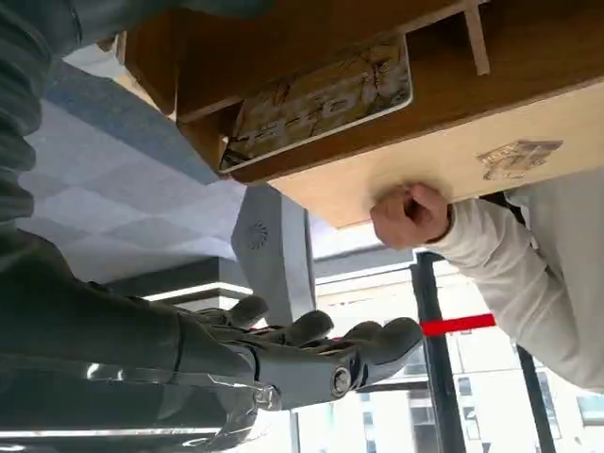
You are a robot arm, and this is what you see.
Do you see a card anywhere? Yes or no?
yes
